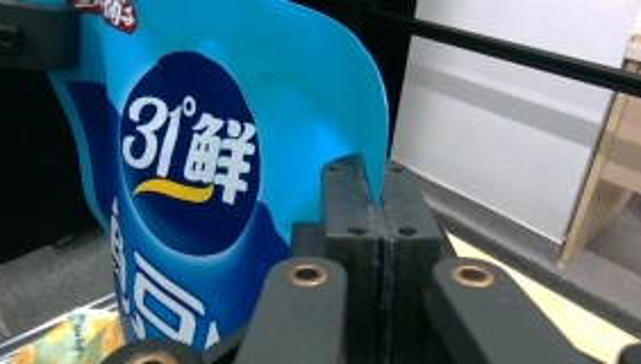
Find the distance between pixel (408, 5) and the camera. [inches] 55.7 in.
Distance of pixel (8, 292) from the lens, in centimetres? 133.1 cm.
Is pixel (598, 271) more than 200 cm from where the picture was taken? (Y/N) N.
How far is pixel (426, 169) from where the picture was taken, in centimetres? 185.3 cm.
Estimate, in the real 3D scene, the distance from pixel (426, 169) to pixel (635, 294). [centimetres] 76.3 cm.
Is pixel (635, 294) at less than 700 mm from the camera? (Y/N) N.
